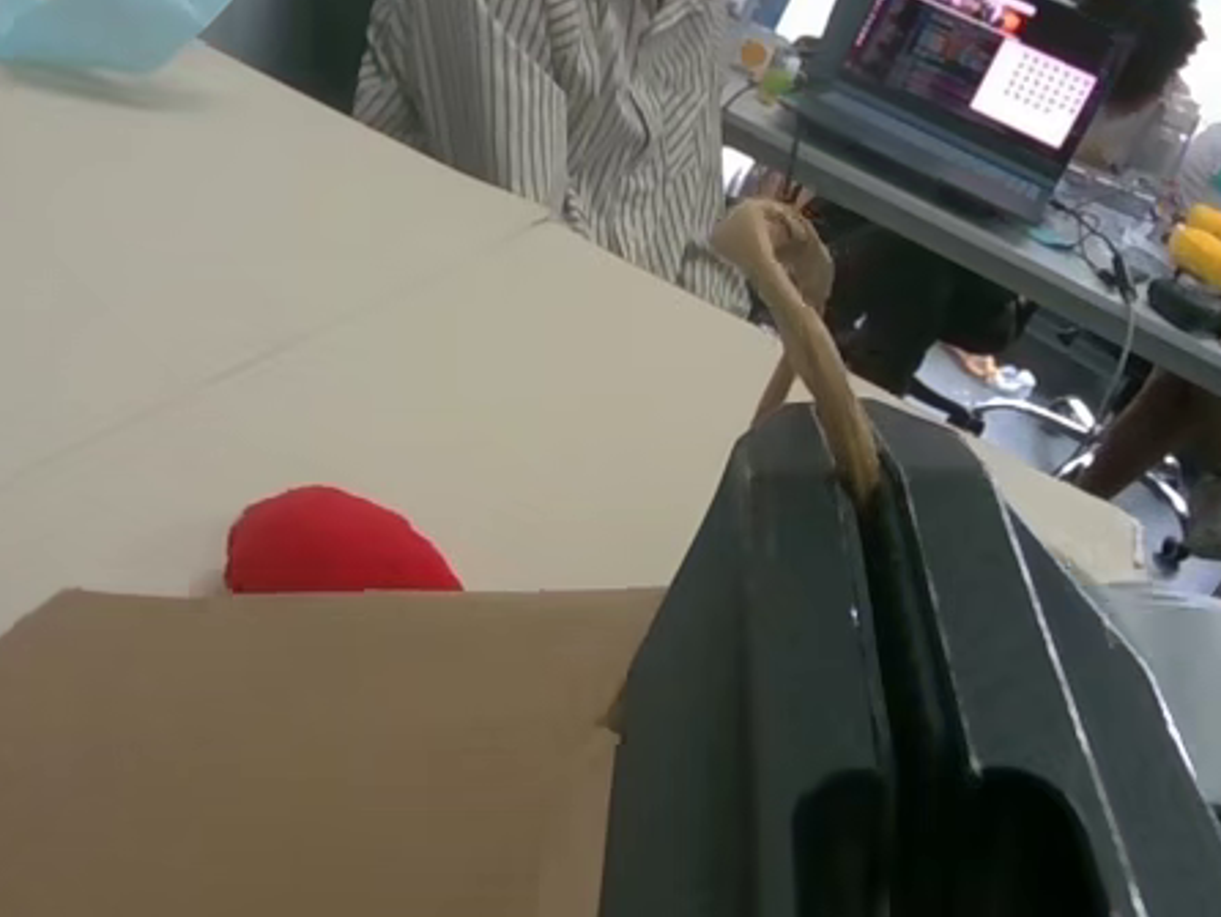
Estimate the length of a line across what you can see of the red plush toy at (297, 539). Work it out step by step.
Real size ~ 6.0 cm
Endpoints: (227, 541), (422, 538)
Size in pixels = sqrt((422 - 227)**2 + (541 - 538)**2) = 195 px
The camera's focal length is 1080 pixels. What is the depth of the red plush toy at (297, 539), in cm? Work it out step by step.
Distance = focal length * real size / size in pixels = 1080 * 6.0 / 195 = 33.2 cm
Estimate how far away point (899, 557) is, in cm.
7.1
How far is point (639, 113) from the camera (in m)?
1.022
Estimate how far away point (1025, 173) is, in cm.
132.6
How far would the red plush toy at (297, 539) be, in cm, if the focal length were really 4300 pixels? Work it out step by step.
Distance = focal length * real size / size in pixels = 4300 * 6.0 / 195 = 132.3 cm
